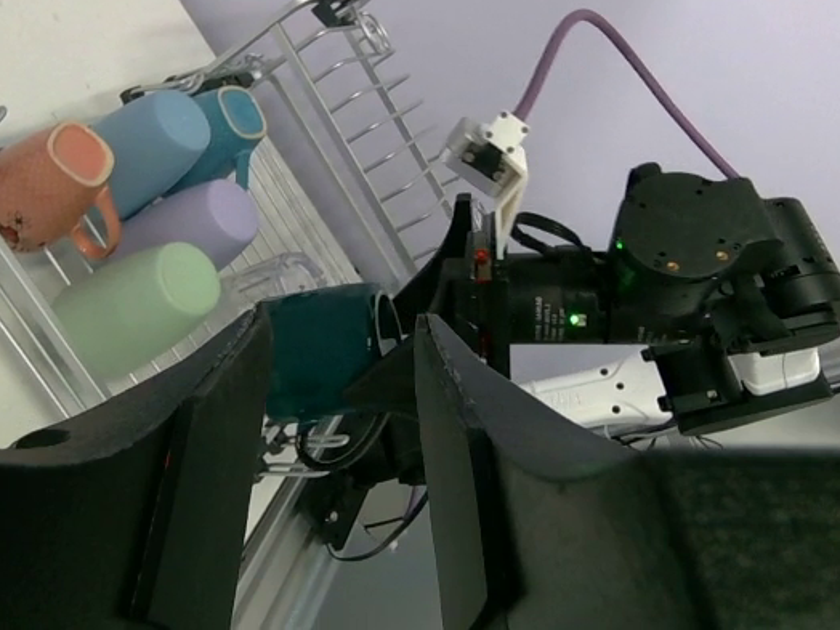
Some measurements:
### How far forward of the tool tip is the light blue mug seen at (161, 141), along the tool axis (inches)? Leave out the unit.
10.4

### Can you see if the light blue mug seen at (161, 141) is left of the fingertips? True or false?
True.

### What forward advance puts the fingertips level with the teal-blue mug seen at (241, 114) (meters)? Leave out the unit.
0.343

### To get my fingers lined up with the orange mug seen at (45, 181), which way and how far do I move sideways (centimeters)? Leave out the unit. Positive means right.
-19.6

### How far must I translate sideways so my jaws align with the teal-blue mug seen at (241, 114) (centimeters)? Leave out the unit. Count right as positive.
-10.5

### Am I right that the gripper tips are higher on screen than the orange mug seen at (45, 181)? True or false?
False.

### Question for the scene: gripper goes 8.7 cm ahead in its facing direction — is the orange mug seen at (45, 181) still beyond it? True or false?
True.

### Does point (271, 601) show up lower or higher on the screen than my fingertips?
Lower.

